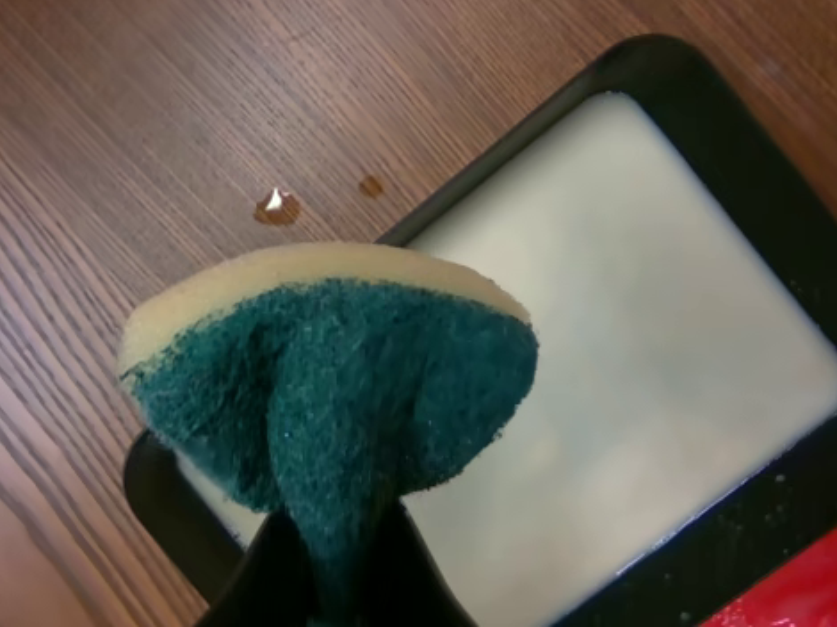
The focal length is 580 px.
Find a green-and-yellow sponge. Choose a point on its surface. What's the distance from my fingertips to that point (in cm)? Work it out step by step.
Where the fingertips would meet: pixel (337, 512), depth ≈ 9.5 cm
Green-and-yellow sponge: pixel (333, 371), depth ≈ 7.6 cm
Ahead = object depth - fingertip depth = 7.6 - 9.5 = -1.9 cm
Right of the fingertips ≈ 0.0 cm
Down from the fingertips ≈ -2.5 cm
Total distance = √(ahead² + right² + down²) = √((-1.9)² + 0.0² + (-2.5)²) = 3.1 cm
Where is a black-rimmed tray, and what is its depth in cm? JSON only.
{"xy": [770, 182], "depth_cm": 21.3}
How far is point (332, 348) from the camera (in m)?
0.076
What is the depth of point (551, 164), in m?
0.244
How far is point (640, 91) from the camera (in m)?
0.236
